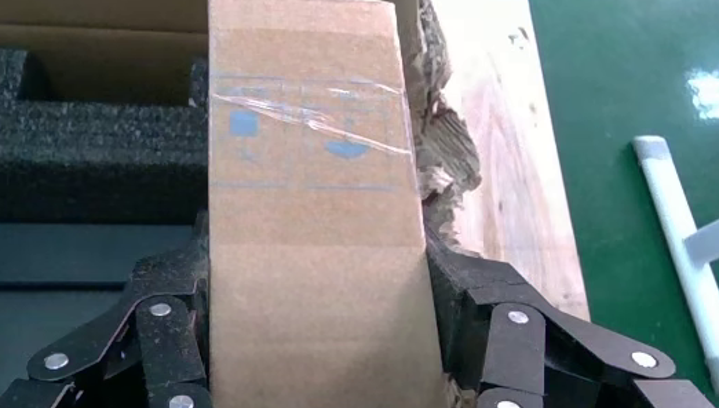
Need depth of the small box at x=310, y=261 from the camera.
Roughly 5.6 in
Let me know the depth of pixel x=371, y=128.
Roughly 6.2 in
